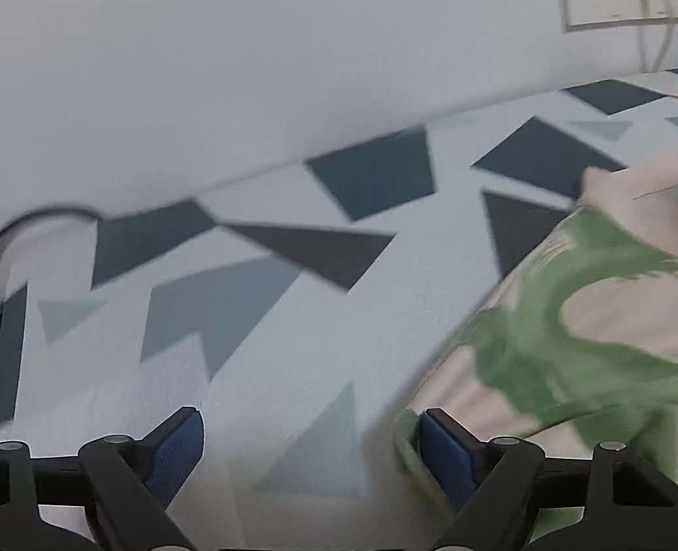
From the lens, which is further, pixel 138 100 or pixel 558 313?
pixel 138 100

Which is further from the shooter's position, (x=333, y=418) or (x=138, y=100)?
(x=138, y=100)

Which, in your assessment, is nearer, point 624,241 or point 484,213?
point 624,241

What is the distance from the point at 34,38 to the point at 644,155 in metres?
0.470

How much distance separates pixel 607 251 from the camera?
0.233 metres

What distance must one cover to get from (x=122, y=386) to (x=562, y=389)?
0.722 ft

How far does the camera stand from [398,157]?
369 millimetres

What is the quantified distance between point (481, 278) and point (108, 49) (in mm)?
309

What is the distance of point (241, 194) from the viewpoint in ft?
1.232

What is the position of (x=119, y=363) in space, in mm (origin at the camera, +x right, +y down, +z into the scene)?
(-128, 51, 259)

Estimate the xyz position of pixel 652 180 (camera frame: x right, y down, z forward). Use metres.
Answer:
(0.215, -0.068, 0.279)

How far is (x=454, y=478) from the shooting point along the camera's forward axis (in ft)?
0.370

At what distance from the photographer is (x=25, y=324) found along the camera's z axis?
1.019 ft

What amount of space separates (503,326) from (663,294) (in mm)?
93

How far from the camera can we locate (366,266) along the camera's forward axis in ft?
0.900

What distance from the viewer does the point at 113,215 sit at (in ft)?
1.255

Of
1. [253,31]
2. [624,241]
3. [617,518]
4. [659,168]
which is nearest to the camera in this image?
[617,518]

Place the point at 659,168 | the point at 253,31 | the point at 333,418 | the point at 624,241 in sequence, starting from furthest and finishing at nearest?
the point at 253,31, the point at 659,168, the point at 624,241, the point at 333,418

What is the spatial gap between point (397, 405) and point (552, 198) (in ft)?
0.588

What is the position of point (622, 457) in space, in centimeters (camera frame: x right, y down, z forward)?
(6.1, 3.7, 8.5)

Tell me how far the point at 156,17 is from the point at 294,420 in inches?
11.93

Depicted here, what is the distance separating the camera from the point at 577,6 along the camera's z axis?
1.283 feet

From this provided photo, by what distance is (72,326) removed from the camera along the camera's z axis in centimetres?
29.9
